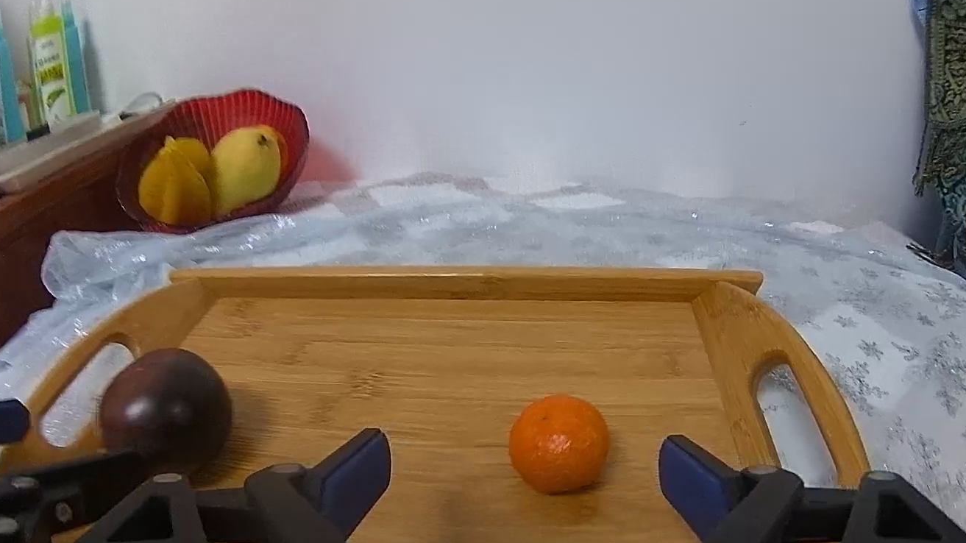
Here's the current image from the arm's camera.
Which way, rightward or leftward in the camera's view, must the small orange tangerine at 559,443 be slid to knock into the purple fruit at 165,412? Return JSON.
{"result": "leftward"}
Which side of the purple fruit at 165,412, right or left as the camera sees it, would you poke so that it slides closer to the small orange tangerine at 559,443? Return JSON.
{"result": "left"}
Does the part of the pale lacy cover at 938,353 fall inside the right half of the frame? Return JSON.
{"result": "yes"}
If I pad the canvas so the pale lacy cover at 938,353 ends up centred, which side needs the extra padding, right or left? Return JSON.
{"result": "right"}
